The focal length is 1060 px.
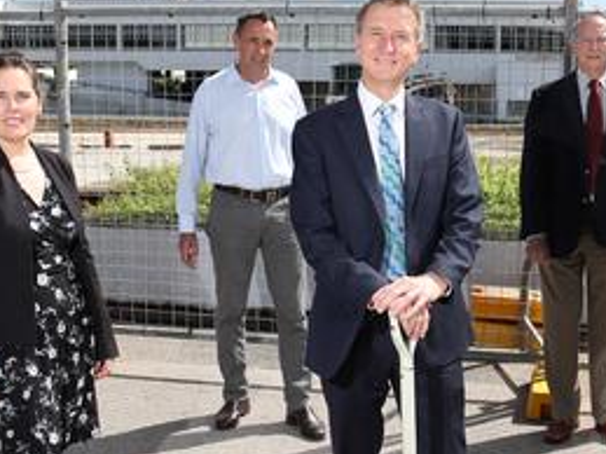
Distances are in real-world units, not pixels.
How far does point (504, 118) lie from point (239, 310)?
1892mm

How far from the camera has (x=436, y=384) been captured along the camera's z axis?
3067 millimetres

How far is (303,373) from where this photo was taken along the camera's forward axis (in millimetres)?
5274

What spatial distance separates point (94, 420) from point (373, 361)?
0.93 m

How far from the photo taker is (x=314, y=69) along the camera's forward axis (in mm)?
6252

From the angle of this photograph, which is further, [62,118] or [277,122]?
[62,118]

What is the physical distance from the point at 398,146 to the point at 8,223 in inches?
45.2

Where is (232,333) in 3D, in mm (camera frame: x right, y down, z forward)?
(-357, 546, 5415)

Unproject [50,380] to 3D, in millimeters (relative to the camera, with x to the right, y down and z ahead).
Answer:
(-750, 457, 3174)

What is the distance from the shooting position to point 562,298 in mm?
4995

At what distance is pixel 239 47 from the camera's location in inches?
206

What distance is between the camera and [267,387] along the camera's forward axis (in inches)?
241

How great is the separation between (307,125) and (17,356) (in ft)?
3.57

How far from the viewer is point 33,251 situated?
3142mm

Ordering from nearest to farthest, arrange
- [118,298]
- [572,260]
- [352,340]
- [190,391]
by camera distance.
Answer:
[352,340] → [572,260] → [190,391] → [118,298]

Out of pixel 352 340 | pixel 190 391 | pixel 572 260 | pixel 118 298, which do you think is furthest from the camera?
pixel 118 298

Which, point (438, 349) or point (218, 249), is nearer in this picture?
point (438, 349)

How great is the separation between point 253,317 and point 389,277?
15.7ft

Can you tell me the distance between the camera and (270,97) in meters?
5.26

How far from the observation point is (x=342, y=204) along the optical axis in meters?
3.12

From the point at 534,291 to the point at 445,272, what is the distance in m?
3.99

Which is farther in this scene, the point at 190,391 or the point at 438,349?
the point at 190,391

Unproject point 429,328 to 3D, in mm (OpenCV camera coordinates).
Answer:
(371, 298, 3074)
